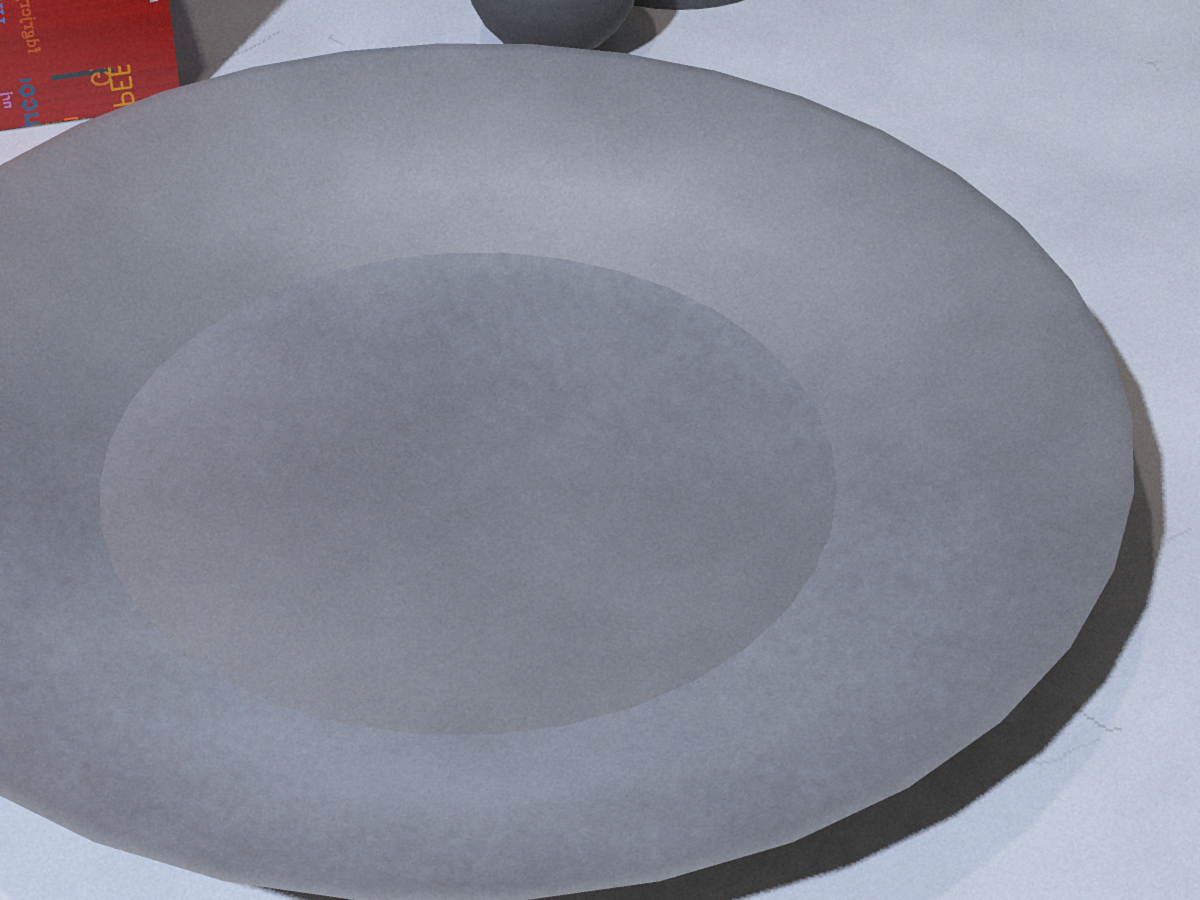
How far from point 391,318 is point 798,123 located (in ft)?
0.307

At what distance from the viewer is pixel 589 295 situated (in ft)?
1.455

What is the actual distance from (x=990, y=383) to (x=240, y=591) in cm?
13.8

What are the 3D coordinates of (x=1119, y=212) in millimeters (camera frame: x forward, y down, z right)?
(476, -50, 110)

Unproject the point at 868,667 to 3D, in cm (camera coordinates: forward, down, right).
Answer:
(35.5, 3.4, 4.2)

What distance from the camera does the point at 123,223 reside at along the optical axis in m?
0.441

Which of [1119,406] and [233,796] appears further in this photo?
[1119,406]

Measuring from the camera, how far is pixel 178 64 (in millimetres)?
516

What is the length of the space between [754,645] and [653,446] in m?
0.053

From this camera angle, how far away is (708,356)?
1.408ft

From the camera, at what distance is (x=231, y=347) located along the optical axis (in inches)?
16.88

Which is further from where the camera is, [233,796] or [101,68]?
[101,68]

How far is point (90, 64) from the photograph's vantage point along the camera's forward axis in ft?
1.603

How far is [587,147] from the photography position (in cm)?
46.5

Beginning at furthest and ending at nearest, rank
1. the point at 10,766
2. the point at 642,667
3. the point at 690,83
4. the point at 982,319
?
the point at 690,83 → the point at 982,319 → the point at 642,667 → the point at 10,766

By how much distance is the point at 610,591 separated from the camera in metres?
0.379

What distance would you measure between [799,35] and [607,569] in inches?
7.63

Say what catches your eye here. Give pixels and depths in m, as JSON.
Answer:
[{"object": "plate", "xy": [522, 471], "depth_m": 0.403}]
